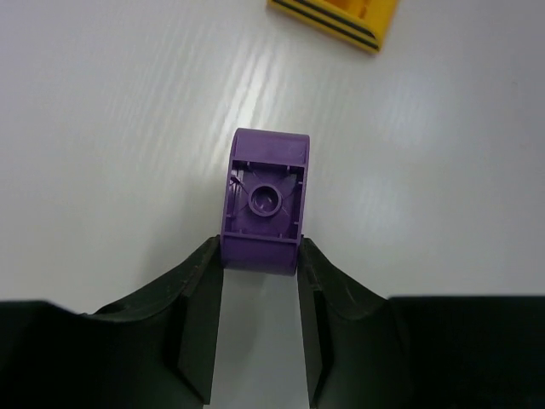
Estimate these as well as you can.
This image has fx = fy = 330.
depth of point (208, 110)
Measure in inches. It's about 6.7in away.
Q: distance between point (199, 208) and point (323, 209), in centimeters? 6.4cm
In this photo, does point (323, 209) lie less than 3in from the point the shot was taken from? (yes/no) no
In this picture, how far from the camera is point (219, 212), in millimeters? 171mm.
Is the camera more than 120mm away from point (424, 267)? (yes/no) yes
